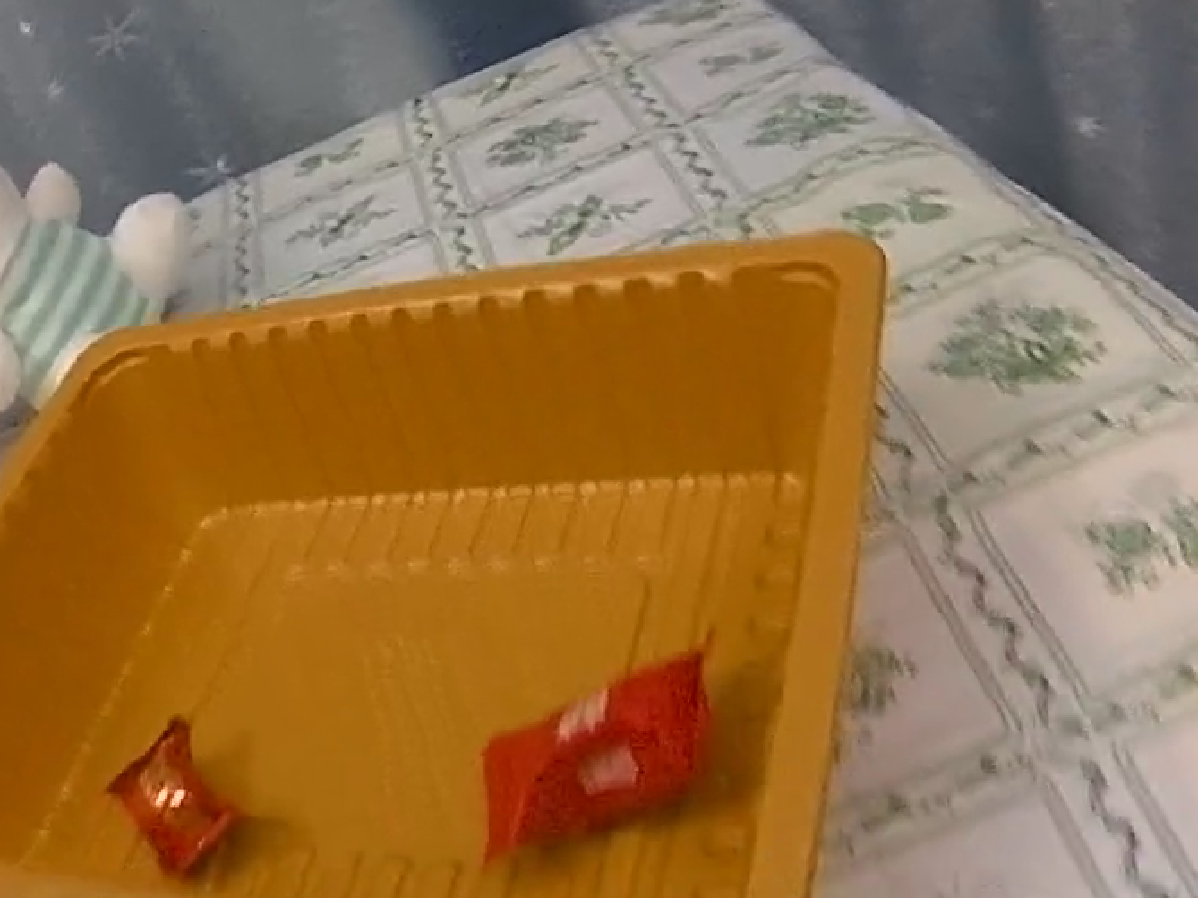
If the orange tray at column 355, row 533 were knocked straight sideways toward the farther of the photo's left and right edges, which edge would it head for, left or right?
right
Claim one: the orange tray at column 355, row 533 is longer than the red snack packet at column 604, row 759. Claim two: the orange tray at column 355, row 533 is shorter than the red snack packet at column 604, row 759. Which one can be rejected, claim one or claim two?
claim two
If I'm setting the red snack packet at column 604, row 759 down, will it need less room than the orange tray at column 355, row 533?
yes
